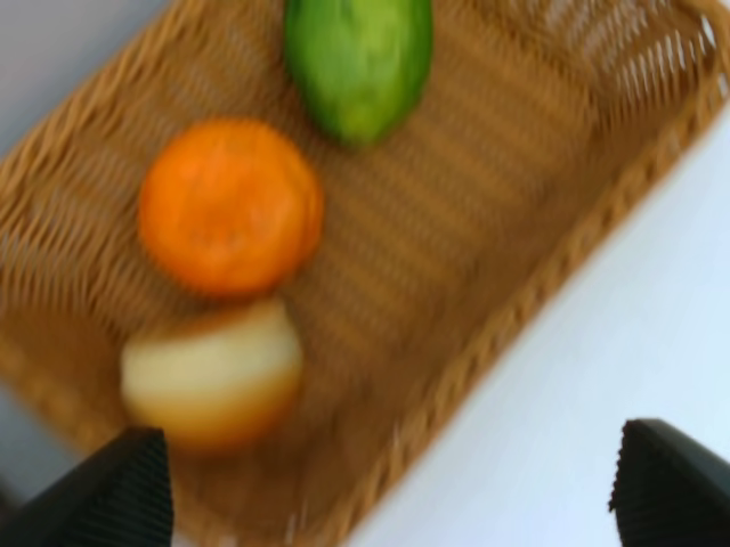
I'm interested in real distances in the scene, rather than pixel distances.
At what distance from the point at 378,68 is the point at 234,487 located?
0.17 m

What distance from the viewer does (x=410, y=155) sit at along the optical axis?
0.32m

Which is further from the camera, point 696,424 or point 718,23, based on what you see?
point 696,424

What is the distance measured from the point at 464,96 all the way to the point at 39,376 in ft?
0.71

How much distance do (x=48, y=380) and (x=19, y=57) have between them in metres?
0.15

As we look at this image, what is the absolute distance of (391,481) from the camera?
23.7cm

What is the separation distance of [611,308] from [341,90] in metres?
0.15

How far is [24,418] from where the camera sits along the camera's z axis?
0.31 m

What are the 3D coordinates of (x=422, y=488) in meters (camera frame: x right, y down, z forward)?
(0.026, 0.095, 0.303)

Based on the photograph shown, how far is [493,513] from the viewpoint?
30.0 centimetres

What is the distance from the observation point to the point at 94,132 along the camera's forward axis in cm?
27.4

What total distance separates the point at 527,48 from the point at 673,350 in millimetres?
152

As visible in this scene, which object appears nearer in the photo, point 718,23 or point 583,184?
point 718,23

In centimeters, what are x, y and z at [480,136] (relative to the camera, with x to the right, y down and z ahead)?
(5.4, -6.2, 32.1)

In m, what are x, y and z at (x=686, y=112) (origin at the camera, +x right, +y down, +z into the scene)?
(0.122, -0.060, 0.264)

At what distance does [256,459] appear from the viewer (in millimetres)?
287

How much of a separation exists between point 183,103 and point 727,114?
0.800 ft

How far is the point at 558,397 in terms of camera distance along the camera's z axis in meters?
0.30

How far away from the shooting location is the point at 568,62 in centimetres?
32.0

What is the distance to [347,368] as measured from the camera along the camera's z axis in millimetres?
303

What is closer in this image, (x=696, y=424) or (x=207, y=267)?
(x=207, y=267)
